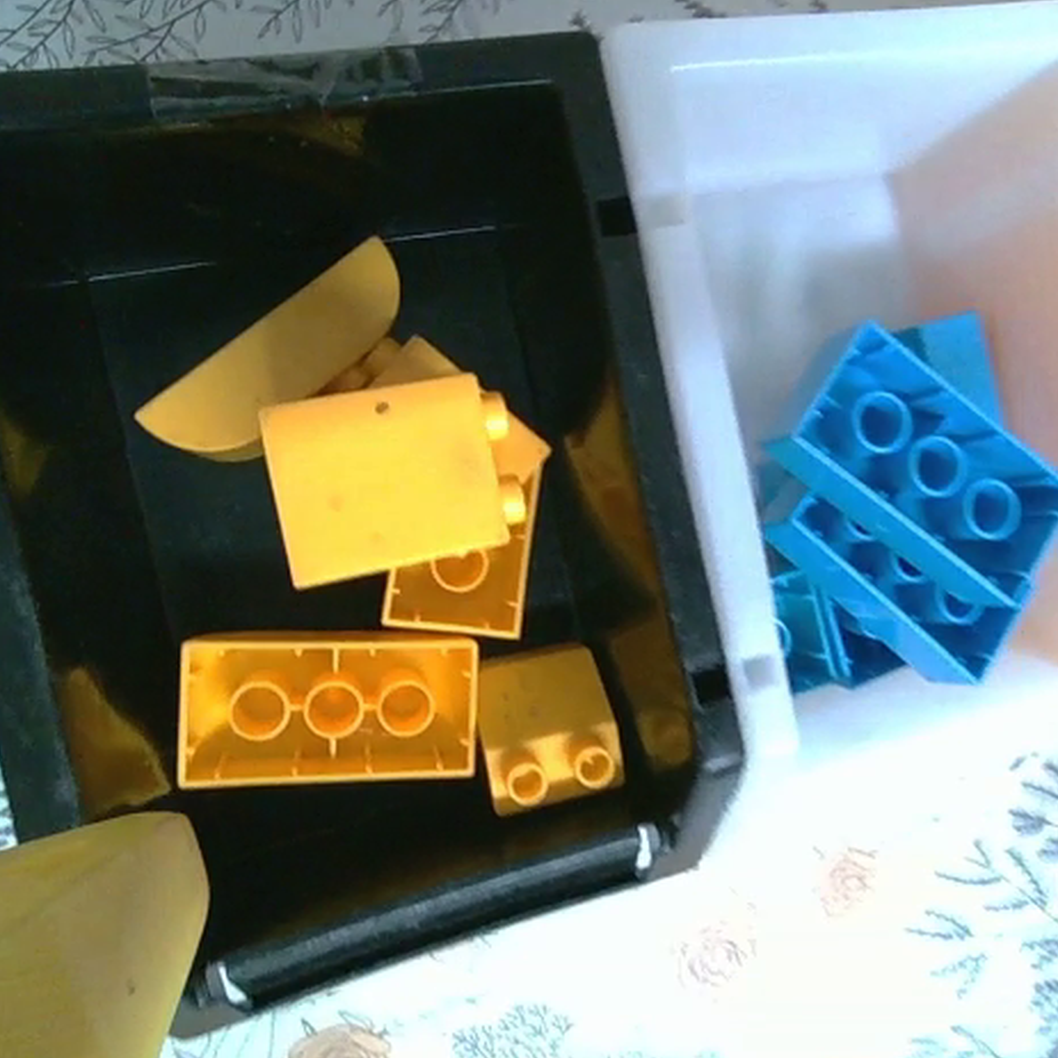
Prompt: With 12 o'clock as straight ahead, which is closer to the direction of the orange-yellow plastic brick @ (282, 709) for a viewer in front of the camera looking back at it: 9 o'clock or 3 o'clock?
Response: 3 o'clock

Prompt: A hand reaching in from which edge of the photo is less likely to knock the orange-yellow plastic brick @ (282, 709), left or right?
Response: right

